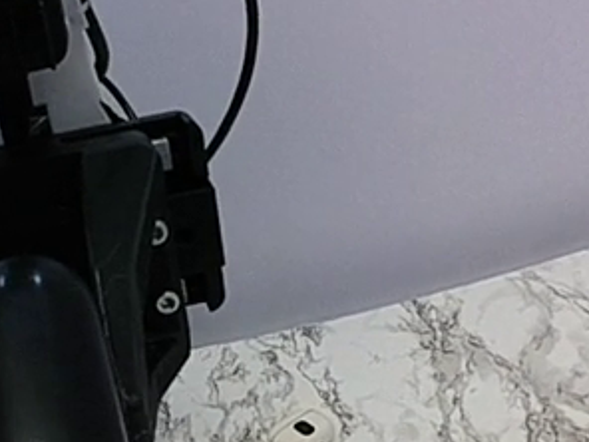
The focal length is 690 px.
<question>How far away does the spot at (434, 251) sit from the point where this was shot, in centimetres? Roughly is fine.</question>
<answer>81 cm</answer>
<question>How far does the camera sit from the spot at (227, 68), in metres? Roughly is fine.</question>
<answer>0.70 m</answer>
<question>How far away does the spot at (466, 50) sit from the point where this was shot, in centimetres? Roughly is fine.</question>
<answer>73 cm</answer>
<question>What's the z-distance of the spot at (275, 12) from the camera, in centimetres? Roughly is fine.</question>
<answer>67 cm</answer>
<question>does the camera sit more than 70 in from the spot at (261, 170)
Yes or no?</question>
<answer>no</answer>
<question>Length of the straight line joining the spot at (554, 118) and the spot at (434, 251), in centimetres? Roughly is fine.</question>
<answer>21 cm</answer>
